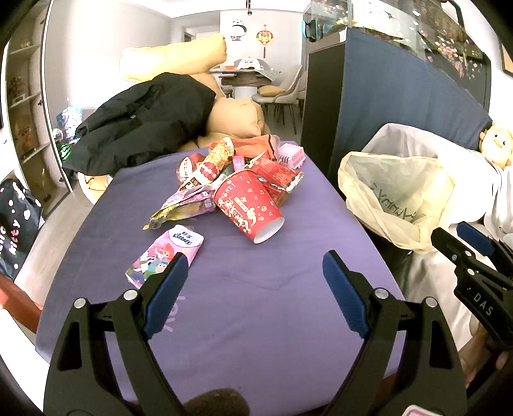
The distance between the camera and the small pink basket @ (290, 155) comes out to 41 cm.
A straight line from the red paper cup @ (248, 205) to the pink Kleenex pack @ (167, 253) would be 13 cm long.
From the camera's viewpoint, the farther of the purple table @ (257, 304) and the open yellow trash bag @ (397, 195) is the open yellow trash bag.
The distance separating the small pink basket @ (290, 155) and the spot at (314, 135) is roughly 43 cm.
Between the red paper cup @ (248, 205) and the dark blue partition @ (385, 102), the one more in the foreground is the red paper cup.
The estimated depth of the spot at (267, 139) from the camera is 35 cm.
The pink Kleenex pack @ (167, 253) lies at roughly 24 cm from the camera.
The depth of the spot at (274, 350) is 15 cm.
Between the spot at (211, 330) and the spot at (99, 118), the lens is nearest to the spot at (211, 330).
